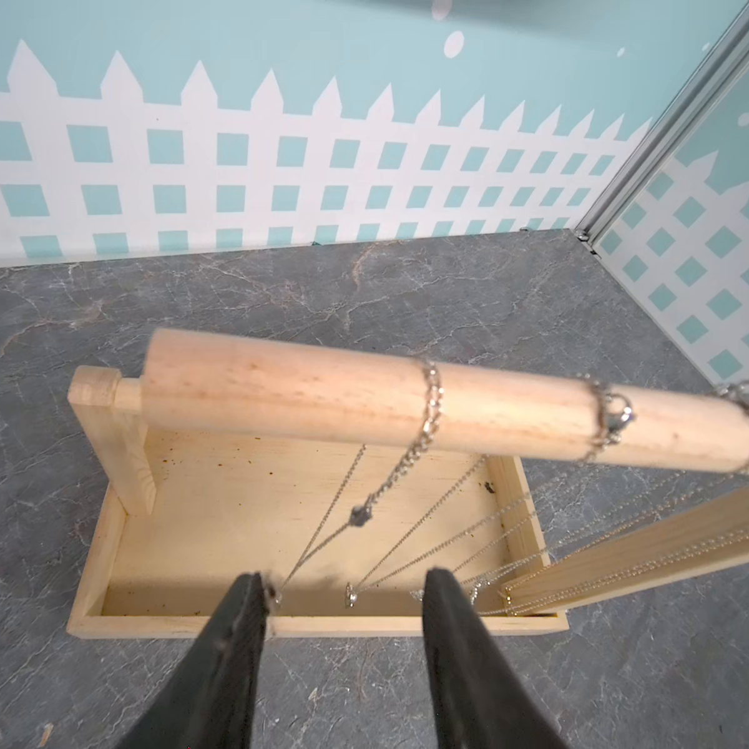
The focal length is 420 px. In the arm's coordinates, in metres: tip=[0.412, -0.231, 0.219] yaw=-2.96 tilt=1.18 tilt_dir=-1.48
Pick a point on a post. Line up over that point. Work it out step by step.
Post: pixel (731, 532)
Where the gripper would land: (257, 684)
Offset right in the image: about 0.177 m
Offset up in the image: about 0.039 m
Image right, in the arm's axes = (cos(yaw), sin(yaw)) = (cos(-2.96), sin(-2.96)) = (-0.984, -0.181)
Image up, in the arm's axes = (-sin(yaw), cos(yaw)) = (0.181, -0.984)
Move = offset right * image right + offset up * image up = 0.177 * (-0.984, -0.181) + 0.039 * (0.181, -0.984) = (-0.167, -0.070) m
Target = tip + move = (0.412, -0.231) + (-0.167, -0.070) = (0.245, -0.301) m
Distance to move = sqrt((-0.167)^2 + (-0.070)^2) = 0.181 m
Lined up before the move (within 0.02 m)? 0.181 >= 0.02, so no
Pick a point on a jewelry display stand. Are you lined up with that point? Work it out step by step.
Jewelry display stand: pixel (249, 417)
Where the gripper would land: (257, 684)
Offset right in the image: about -0.025 m
Offset up in the image: about 0.020 m
Image right, in the arm's axes = (cos(yaw), sin(yaw)) = (cos(-2.96), sin(-2.96)) = (-0.984, -0.181)
Image up, in the arm's axes = (-sin(yaw), cos(yaw)) = (0.181, -0.984)
Move = offset right * image right + offset up * image up = -0.025 * (-0.984, -0.181) + 0.020 * (0.181, -0.984) = (0.028, -0.015) m
Target = tip + move = (0.412, -0.231) + (0.028, -0.015) = (0.440, -0.246) m
Distance to move = sqrt(0.028^2 + (-0.015)^2) = 0.032 m
Lined up (within 0.02 m)? 0.032 >= 0.02, so no
